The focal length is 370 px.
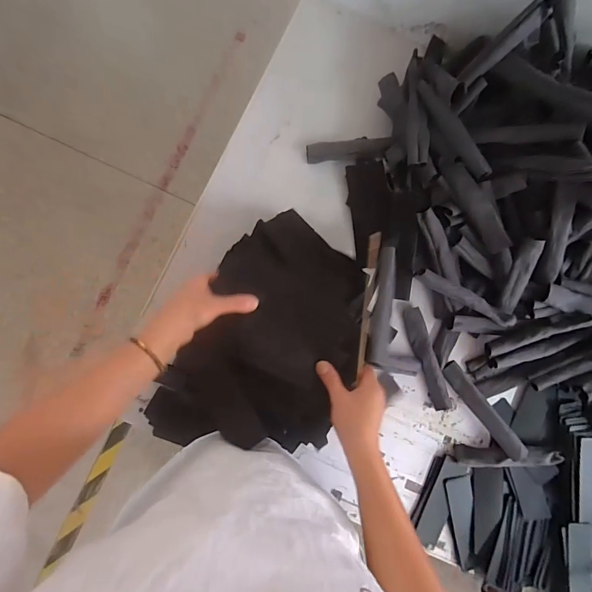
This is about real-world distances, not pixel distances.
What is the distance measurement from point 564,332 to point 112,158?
153.1cm

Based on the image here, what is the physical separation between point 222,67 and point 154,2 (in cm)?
29.5

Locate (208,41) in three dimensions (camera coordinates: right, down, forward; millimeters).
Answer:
(-332, -962, 1399)

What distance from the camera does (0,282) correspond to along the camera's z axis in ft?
4.433

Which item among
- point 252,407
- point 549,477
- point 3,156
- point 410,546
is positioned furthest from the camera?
point 3,156

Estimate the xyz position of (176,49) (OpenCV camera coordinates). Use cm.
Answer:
(-44.0, -91.0, 136.5)

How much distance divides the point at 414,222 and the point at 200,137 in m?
1.161

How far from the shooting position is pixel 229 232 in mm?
616

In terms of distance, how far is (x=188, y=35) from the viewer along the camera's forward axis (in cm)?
135.0

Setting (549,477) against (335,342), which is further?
(549,477)

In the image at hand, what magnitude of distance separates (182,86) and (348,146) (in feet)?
3.376

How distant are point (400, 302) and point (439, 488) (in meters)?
0.336

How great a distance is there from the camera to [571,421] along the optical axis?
2.153ft

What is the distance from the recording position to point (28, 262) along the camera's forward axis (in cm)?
137.5

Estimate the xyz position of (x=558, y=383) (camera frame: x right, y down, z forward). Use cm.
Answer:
(47.4, 15.8, 66.7)

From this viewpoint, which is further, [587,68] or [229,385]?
[587,68]

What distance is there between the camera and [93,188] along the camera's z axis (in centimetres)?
141.9

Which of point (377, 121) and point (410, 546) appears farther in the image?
point (377, 121)

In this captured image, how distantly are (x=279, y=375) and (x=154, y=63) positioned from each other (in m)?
1.409

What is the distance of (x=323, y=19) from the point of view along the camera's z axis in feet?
2.333

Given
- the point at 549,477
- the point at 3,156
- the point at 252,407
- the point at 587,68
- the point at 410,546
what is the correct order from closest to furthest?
the point at 410,546, the point at 252,407, the point at 587,68, the point at 549,477, the point at 3,156

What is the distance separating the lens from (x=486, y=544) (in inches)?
25.52

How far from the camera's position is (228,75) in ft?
4.997
